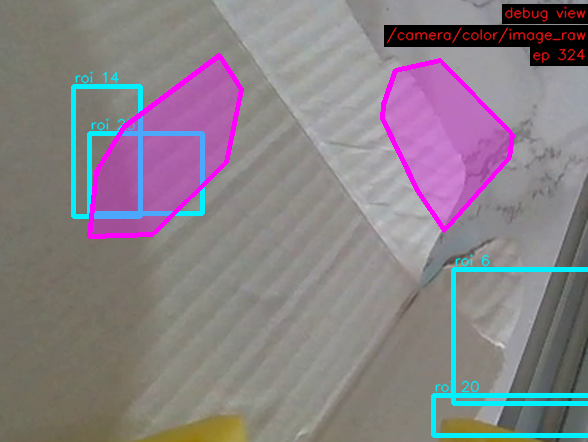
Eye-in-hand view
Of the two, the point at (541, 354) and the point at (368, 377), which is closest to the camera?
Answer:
The point at (368, 377)
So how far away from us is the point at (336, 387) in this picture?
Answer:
118 mm
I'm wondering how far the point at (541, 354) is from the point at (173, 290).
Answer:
108 mm
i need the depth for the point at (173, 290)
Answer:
103 mm
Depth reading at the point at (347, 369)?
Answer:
121 mm
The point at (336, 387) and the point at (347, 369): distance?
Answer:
4 mm
